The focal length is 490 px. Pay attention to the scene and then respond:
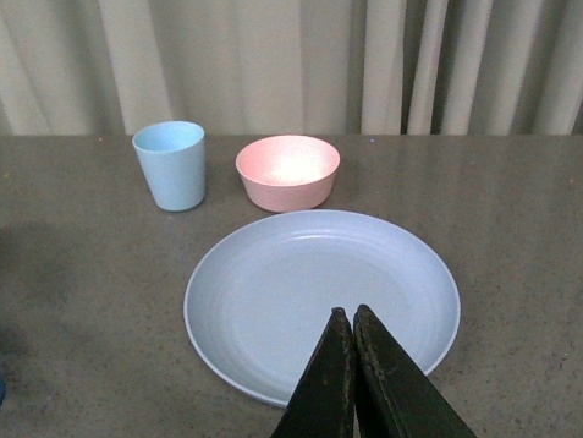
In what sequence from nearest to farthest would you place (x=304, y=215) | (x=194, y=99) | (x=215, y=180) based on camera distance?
(x=304, y=215) < (x=215, y=180) < (x=194, y=99)

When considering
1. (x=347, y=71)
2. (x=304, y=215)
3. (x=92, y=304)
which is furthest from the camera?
(x=347, y=71)

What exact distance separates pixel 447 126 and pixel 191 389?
0.530 m

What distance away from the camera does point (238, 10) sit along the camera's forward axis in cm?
61.8

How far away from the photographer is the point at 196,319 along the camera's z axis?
0.390 metres

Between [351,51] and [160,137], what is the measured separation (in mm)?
291

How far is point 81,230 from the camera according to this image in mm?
538

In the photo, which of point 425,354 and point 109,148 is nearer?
point 425,354

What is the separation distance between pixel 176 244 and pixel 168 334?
127 mm

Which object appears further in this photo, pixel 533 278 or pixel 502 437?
pixel 533 278

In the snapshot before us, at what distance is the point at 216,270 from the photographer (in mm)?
437

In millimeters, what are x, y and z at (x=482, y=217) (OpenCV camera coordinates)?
(213, -2, 536)

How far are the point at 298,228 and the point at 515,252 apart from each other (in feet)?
0.720

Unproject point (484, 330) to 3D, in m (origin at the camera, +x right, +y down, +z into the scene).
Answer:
(0.160, 0.093, 0.399)

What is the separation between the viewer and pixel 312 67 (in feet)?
2.172

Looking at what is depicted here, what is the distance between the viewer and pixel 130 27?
638 mm

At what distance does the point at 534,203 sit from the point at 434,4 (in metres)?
0.275

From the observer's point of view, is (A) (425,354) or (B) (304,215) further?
(B) (304,215)

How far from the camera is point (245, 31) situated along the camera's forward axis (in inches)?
24.88

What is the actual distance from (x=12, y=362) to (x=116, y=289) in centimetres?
10.0

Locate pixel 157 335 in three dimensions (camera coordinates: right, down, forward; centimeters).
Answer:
(-11.1, 9.6, 40.7)

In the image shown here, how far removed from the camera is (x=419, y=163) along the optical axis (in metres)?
0.648

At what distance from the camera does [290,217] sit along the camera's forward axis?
0.492m
